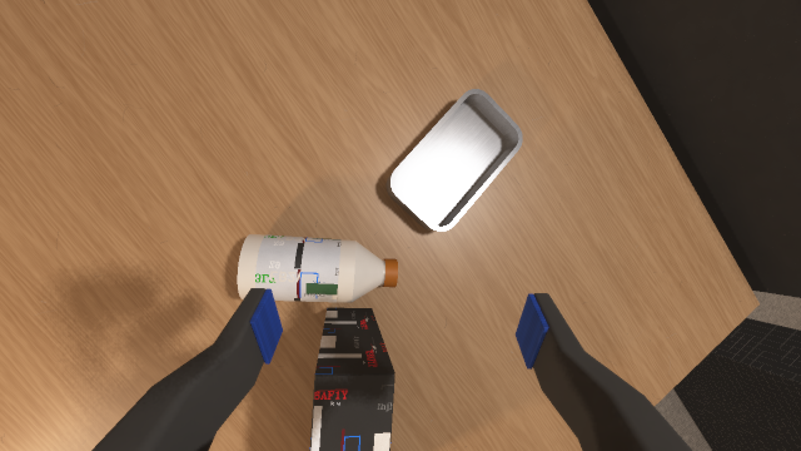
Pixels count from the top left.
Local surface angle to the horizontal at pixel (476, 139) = 0°
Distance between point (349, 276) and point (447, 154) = 0.185 m
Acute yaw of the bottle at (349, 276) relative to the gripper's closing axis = 3°
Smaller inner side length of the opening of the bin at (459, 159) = 0.079 m
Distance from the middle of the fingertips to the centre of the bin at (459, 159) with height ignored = 0.151 m
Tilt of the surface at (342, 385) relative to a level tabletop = 0°
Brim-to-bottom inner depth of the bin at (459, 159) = 0.027 m
